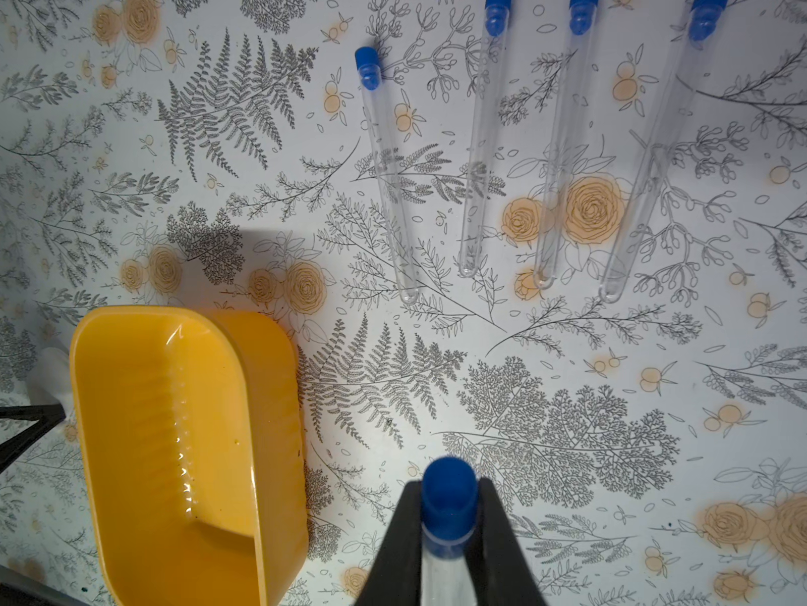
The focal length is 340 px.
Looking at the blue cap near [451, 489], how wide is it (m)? About 0.013 m.
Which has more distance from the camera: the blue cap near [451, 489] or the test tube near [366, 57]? The test tube.
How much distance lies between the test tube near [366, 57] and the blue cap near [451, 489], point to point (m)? About 0.244 m.
